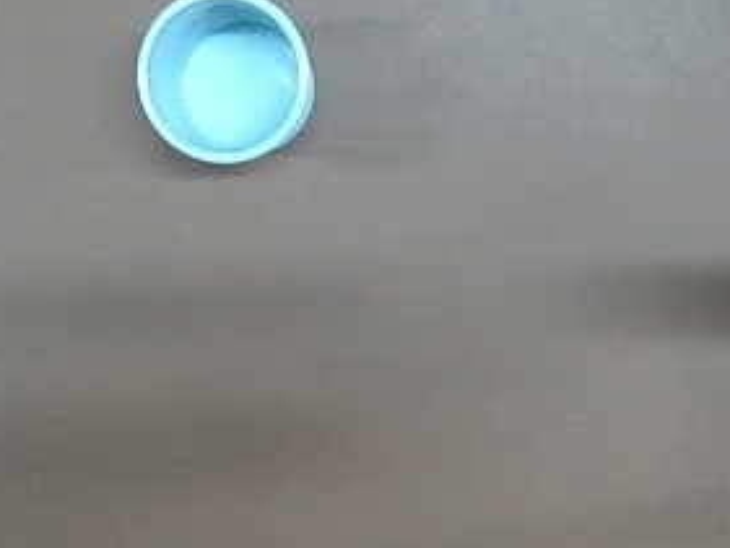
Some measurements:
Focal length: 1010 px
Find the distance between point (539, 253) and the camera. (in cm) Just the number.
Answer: 62.9
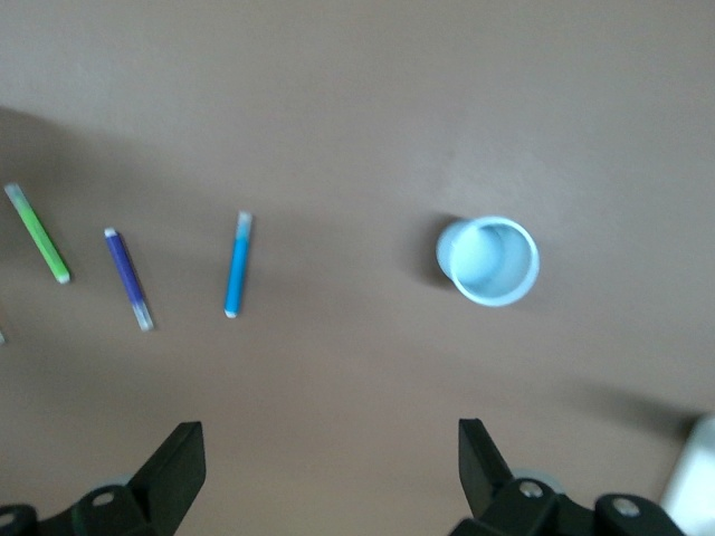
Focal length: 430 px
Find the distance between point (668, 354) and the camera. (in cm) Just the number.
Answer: 54.7
